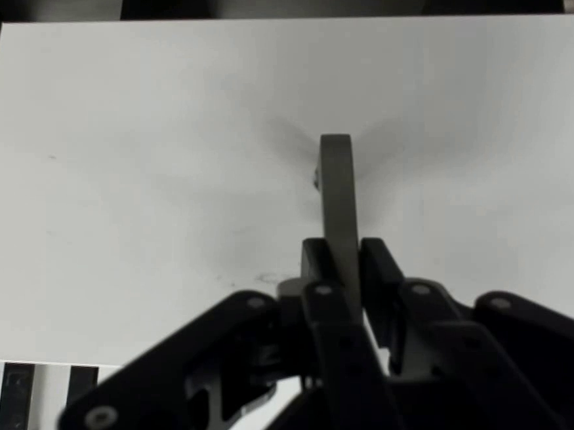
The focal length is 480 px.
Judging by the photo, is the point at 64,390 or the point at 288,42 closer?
the point at 288,42

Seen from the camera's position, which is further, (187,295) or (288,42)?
(288,42)

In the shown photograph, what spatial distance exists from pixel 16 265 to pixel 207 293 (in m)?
0.084

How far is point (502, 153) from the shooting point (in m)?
0.217

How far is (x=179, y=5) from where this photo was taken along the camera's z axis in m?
0.599

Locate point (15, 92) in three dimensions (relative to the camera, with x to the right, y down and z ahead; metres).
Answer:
(-0.128, -0.058, 0.220)

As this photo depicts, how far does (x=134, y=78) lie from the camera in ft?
0.730

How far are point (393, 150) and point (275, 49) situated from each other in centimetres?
7.2

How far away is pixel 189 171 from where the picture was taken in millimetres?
212

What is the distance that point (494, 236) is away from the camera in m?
0.208

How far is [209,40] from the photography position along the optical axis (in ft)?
0.746

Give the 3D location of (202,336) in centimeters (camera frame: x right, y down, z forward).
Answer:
(-1.9, 2.7, 10.4)

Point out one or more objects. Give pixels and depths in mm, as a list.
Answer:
- handle [337,187]: 172 mm

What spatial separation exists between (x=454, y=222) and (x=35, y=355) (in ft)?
0.598

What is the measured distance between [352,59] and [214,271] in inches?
4.58

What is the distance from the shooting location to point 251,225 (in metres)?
0.206

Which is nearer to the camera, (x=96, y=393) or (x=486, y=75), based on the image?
(x=96, y=393)

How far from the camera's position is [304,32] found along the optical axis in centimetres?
22.8
